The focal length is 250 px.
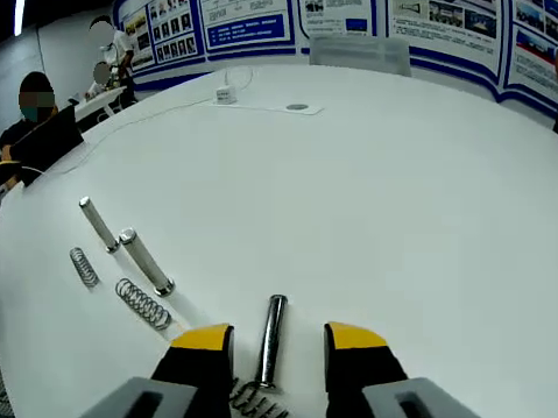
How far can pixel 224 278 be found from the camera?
0.17 m

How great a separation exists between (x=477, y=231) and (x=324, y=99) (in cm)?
39.5

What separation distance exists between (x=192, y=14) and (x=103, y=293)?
322.9 cm

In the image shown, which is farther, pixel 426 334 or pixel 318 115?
pixel 318 115

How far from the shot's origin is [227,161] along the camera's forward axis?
293 mm

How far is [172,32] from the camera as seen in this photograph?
2.42 metres

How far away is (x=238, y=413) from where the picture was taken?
0.09 m

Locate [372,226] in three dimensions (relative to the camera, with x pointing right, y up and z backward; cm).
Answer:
(7.6, -1.4, -18.9)

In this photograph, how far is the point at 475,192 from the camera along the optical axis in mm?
208

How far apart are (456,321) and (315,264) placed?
10.8 centimetres

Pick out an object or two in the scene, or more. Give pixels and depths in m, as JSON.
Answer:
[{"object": "pin", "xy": [274, 319], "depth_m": 0.129}, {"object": "table", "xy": [428, 214], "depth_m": 0.192}, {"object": "spring", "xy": [259, 404], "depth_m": 0.097}]

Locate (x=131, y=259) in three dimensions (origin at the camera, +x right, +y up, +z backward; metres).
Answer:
(-0.130, -0.044, -0.184)

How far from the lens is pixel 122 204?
0.814 ft

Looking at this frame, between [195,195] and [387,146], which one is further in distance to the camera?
[387,146]

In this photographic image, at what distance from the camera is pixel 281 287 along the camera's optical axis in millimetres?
156

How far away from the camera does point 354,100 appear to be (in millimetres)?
456

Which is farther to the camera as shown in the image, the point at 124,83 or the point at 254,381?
the point at 124,83

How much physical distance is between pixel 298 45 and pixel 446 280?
2.34m
